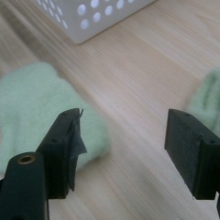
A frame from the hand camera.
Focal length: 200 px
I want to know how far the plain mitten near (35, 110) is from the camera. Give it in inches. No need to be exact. 6 in
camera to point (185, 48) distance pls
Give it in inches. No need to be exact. 8 in
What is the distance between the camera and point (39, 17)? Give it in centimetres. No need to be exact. 24 cm
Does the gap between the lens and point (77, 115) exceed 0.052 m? yes
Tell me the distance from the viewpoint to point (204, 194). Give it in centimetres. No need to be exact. 7 cm
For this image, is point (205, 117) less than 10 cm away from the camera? no
